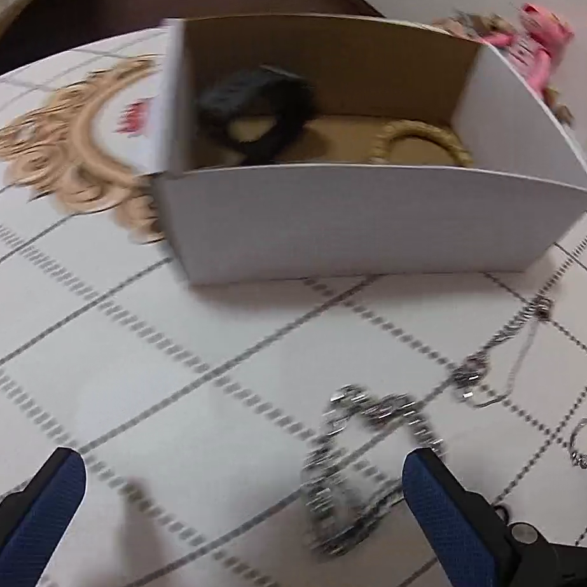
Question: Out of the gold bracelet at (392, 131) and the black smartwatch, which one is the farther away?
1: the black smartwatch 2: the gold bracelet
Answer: 2

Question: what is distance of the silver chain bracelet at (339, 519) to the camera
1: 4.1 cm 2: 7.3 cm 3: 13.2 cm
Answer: 3

